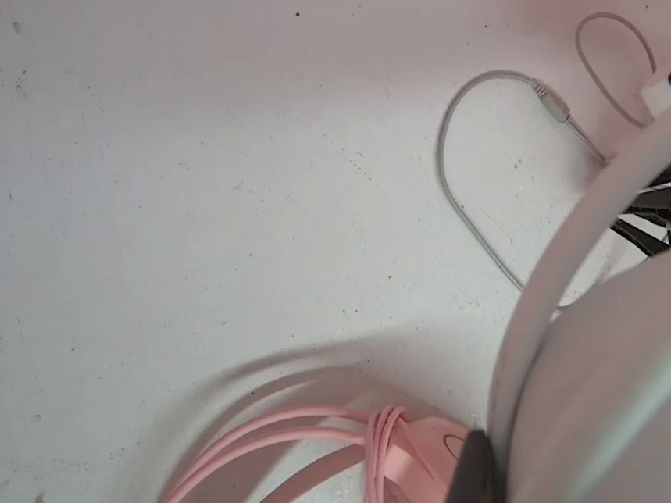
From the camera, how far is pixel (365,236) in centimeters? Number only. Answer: 37.7
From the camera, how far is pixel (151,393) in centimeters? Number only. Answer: 36.7
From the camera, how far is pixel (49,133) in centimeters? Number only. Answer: 36.0
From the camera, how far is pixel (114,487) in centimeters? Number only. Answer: 36.7
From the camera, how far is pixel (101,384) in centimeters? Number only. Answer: 36.5
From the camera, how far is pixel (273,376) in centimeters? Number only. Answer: 37.3
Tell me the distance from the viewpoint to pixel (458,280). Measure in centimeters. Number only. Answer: 38.3
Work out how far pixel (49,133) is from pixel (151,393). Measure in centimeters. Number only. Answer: 15.2
